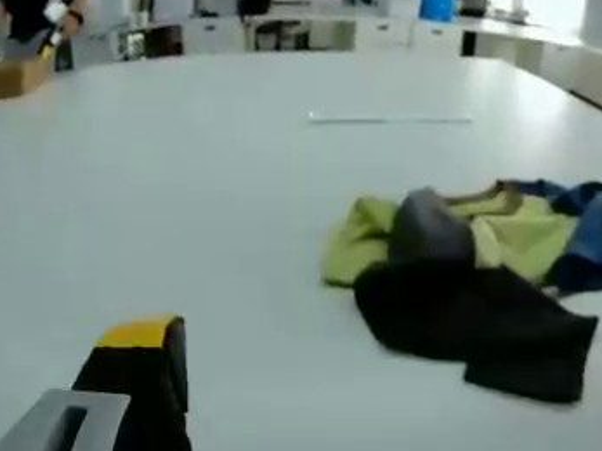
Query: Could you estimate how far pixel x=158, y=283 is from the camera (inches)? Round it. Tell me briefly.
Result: Its depth is about 12 inches.
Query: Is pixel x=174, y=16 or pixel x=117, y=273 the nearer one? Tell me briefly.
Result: Going with pixel x=117, y=273.
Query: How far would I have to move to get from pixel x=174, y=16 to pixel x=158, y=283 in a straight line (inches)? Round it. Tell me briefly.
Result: They're about 90 inches apart.
